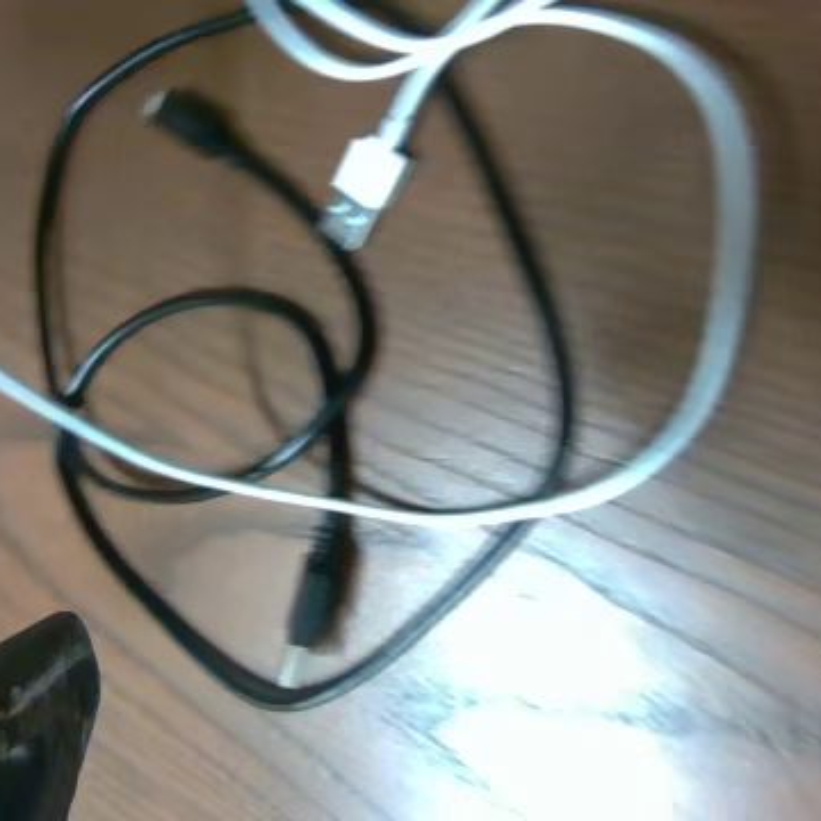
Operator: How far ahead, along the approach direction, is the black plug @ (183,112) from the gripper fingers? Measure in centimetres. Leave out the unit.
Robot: 15.0
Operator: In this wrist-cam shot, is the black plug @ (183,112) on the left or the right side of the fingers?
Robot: left
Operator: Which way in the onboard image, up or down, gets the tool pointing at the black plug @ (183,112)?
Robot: up
